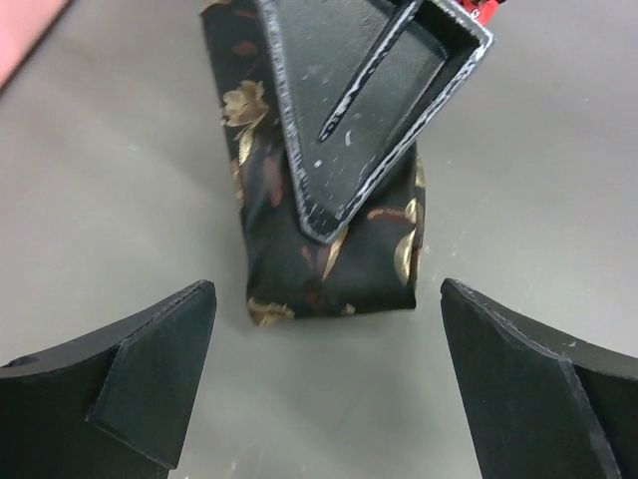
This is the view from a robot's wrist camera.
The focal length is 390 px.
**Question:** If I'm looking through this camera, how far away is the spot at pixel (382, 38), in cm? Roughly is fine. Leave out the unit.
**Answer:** 11

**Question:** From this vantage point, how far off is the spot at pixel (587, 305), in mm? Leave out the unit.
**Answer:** 180

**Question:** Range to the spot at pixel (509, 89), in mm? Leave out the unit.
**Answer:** 212

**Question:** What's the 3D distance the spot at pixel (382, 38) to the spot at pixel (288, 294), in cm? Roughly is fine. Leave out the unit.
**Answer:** 9

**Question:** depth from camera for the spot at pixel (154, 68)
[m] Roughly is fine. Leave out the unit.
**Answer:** 0.22

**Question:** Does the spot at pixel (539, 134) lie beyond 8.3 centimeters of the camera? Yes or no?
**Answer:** Yes

